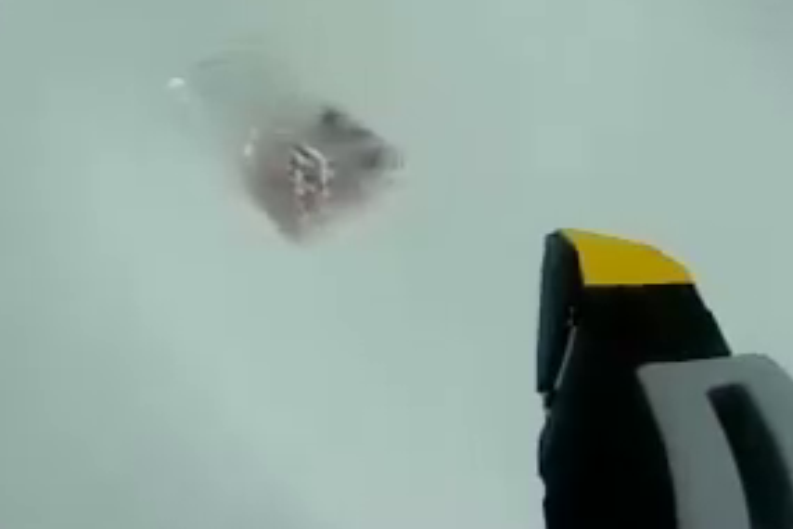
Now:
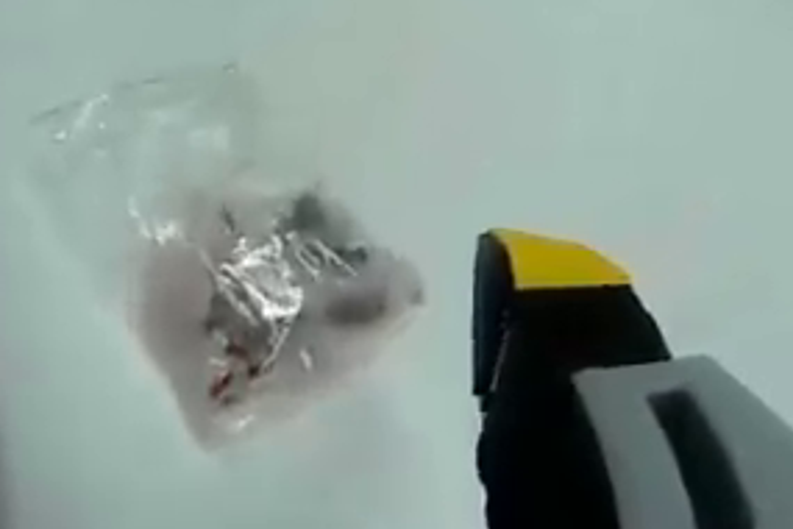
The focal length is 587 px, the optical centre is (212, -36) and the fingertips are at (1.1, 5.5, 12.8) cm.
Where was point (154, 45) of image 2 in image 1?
[210, 46]
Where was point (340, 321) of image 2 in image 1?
[363, 174]
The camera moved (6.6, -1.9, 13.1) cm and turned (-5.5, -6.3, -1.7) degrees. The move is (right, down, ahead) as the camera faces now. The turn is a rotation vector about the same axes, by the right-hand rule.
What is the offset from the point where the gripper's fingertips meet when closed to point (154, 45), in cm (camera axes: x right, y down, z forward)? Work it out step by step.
Same point in image 1: (210, 46)
Lens distortion: small
With the camera's turn undone = (210, 46) rotated by (5.5, 6.3, 1.7) degrees = (273, -10)
Parallax in x = 273 - 154 = 119 px
Pixels from centre = 273 - 212 = 61 px
Depth = (focal length * move right - pixels from centre * move ahead) / parallax = (587 * 6.6 - 61 * 13.1) / 119 = (3874.2 - 799.1) / 119 = 3075.1 / 119 = 25.8 cm
Right of the camera = (x - centre x) * depth / focal length = (154 - 212) * 25.8 / 587 = -2.5 cm
Down from the camera = (y - centre y) * depth / focal length = (45 - (-36)) * 25.8 / 587 = 3.6 cm
From the fingertips = (right, down, depth) - fingertips = (-2.5, 3.6, 25.8) - (1.1, 5.5, 12.8) = (-3.6, -1.9, 13.0) cm
Would the fingertips close on that exact spot? no
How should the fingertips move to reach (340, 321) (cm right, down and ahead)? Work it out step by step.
Same point in image 1: (363, 174)
Lens distortion: too large to triangulate
Depth ≈ 15.1 cm
Right of the camera ≈ 3.9 cm
Down from the camera ≈ 10.8 cm
From the fingertips = (right, down, depth) - fingertips = (3.9, 10.8, 15.1) - (1.1, 5.5, 12.8) = (2.8, 5.3, 2.3) cm
Would the fingertips close on that exact spot? no
